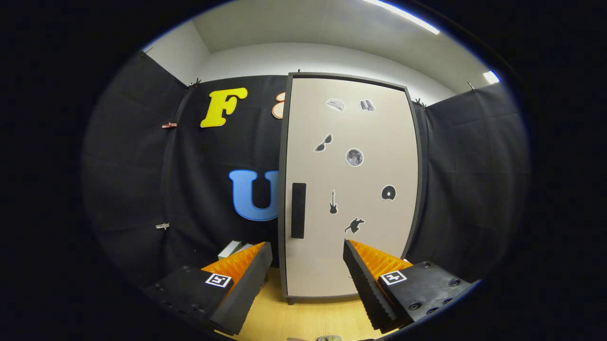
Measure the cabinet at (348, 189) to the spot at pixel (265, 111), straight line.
66.1 cm

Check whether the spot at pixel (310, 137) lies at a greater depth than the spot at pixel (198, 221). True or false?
False

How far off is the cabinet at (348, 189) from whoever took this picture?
35.6 cm

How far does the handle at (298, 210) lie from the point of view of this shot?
35.1 cm

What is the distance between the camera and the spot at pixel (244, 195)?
74.4 cm

